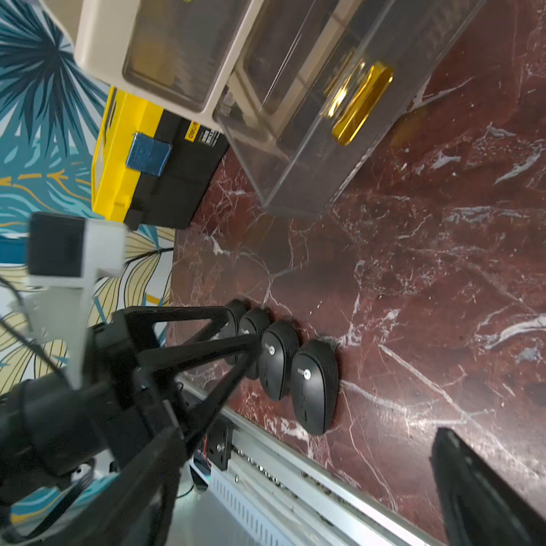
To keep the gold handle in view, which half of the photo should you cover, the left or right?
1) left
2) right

1

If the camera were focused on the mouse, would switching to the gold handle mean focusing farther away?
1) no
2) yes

1

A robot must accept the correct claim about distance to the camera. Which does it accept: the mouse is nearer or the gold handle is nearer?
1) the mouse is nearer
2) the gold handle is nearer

2

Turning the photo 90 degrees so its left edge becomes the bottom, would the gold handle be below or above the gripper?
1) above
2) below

1

